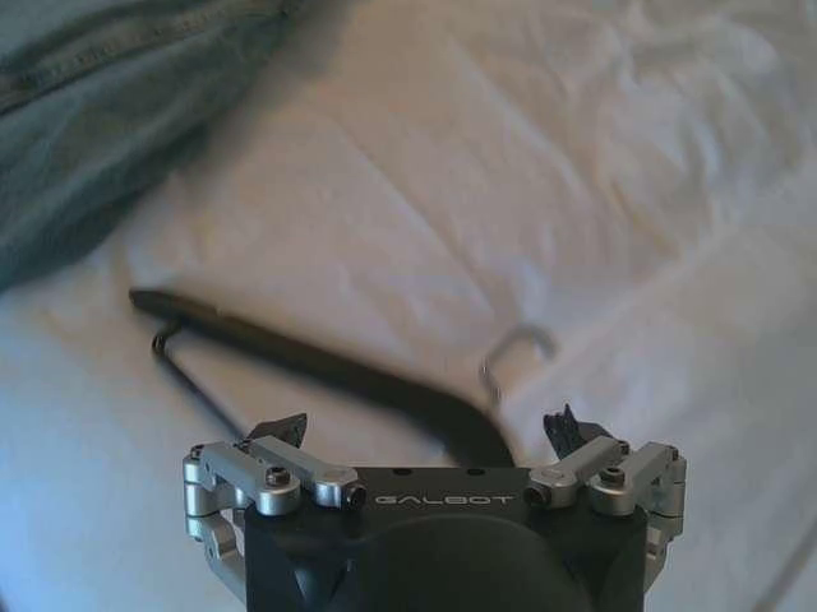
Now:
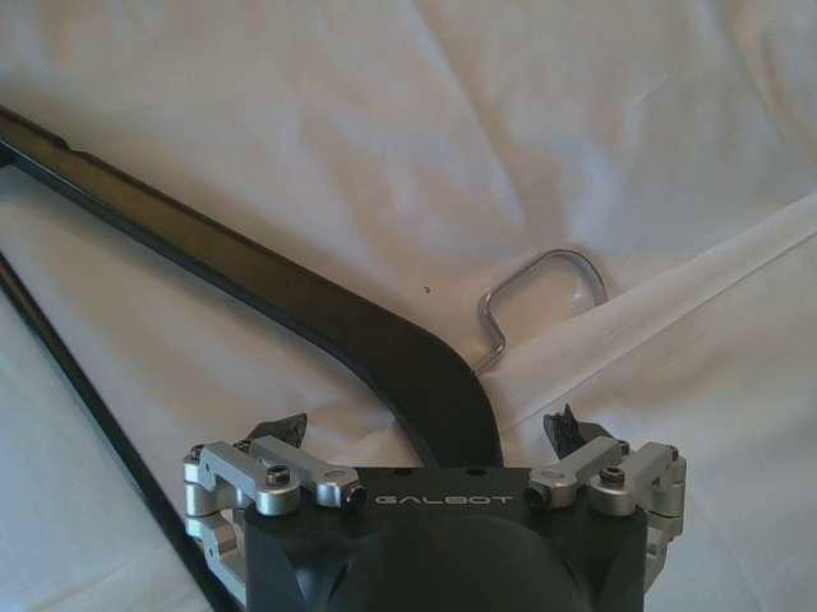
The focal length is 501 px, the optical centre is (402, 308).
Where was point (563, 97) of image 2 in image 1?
[502, 237]
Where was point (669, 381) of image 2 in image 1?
[605, 397]
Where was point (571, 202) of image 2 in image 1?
[520, 298]
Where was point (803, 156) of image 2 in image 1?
[654, 247]
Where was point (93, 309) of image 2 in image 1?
[249, 408]
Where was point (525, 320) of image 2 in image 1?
[509, 376]
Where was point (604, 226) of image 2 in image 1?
[544, 310]
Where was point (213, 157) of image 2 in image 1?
[303, 305]
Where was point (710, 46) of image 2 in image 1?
[581, 193]
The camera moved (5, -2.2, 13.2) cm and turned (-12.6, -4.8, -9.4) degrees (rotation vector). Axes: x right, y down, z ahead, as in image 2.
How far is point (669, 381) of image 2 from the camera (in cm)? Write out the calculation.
Match in image 1: (605, 397)
Lens distortion: small
Without the rotation = (605, 397) rotated by (12.6, 4.8, 9.4) degrees = (642, 323)
Disparity in y = 323 - 381 = -58 px
Pixels from centre = 323 - 308 = 15 px
Depth = (focal length * move down - pixels from centre * move ahead) / disparity = (501 * (-2.2) - 15 * 13.2) / (-58) = (-1102.2 - 198) / (-58) = -1300.2 / (-58) = 22.4 cm
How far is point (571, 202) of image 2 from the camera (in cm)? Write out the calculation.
Match in image 1: (520, 298)
Lens distortion: small
Without the rotation = (520, 298) rotated by (12.6, 4.8, 9.4) degrees = (578, 209)
Disparity in x = 578 - 571 = 7 px, too small to triangulate
Estimated depth ~ 25.1 cm
